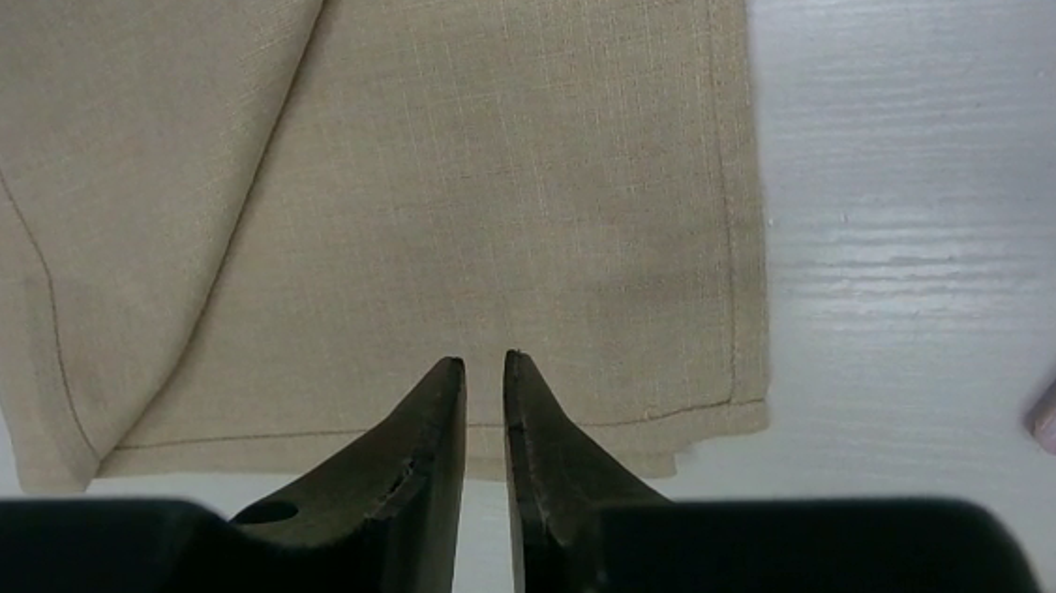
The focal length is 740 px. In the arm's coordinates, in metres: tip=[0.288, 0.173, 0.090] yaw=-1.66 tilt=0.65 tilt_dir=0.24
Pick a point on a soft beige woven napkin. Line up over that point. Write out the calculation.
Soft beige woven napkin: pixel (291, 111)
Spot straight below the gripper: (546, 287)
Error right in the image ≈ -0.073 m
Error up in the image ≈ 0.049 m
Image right, in the arm's axes = (cos(yaw), sin(yaw)) = (cos(-1.66), sin(-1.66)) = (-0.089, -0.996)
Image up, in the arm's axes = (-sin(yaw), cos(yaw)) = (0.996, -0.089)
Move = error right × image right + error up × image up = -0.073 × (-0.089, -0.996) + 0.049 × (0.996, -0.089) = (0.055, 0.068) m
New position = tip + move = (0.288, 0.173) + (0.055, 0.068) = (0.343, 0.241) m
Length of the move = √(0.055² + 0.068²) = 0.087 m
Lined up to begin with (within 0.02 m)? 0.087 ≥ 0.02, so no
